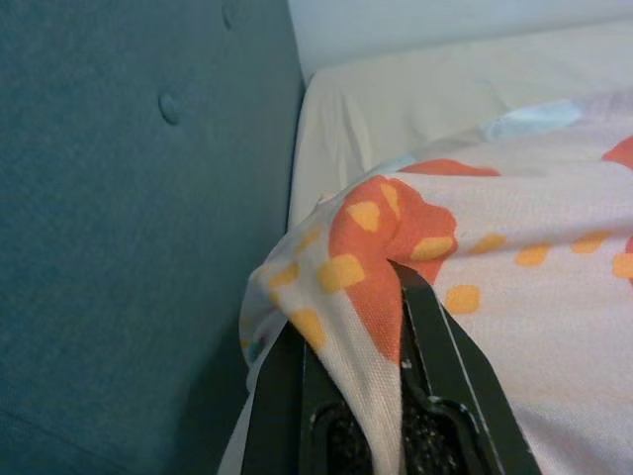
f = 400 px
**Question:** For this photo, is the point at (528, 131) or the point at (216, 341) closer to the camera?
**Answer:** point at (528, 131)

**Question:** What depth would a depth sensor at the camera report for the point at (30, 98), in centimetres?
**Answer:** 16.0

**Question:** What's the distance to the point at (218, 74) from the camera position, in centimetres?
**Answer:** 35.9

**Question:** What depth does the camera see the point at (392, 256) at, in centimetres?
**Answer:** 9.6

